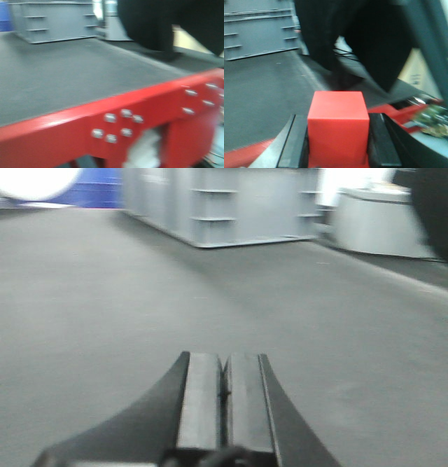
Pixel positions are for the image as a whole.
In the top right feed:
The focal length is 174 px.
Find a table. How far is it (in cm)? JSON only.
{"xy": [266, 105], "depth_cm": 56.3}
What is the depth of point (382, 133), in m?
0.096
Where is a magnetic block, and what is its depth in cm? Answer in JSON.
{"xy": [338, 129], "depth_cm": 9.3}
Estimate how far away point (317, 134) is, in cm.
9.5
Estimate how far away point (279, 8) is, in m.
1.180
